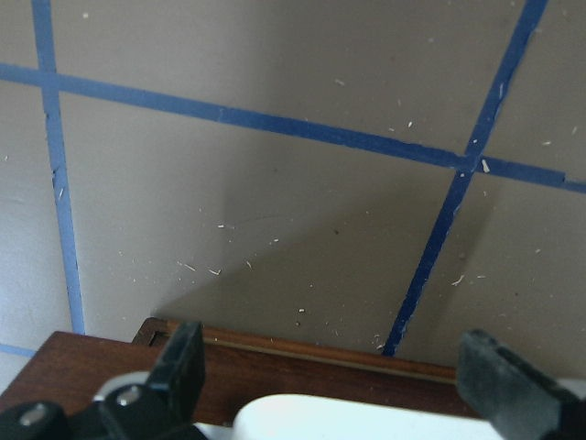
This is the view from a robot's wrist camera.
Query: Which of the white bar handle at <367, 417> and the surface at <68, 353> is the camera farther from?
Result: the surface at <68, 353>
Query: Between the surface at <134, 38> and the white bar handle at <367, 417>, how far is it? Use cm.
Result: about 21.5 centimetres
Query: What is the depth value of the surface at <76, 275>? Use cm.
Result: about 30.8 centimetres
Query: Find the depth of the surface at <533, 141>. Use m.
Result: about 0.230 metres
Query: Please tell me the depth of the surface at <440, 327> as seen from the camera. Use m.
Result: about 0.302 metres
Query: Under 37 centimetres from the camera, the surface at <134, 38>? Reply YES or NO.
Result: YES
